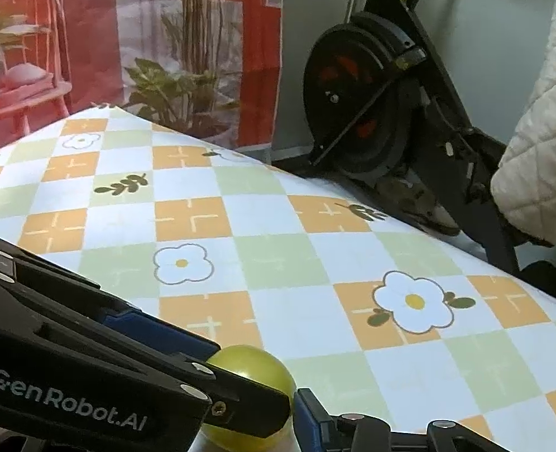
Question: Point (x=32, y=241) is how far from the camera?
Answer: approx. 275 mm

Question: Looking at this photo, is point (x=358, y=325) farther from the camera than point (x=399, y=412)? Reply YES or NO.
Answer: YES

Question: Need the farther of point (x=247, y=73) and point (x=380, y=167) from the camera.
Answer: point (x=380, y=167)

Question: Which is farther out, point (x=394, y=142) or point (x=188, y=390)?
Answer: point (x=394, y=142)

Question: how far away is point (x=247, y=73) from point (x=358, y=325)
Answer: approx. 840 mm

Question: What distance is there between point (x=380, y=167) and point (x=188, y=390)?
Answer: approx. 1100 mm

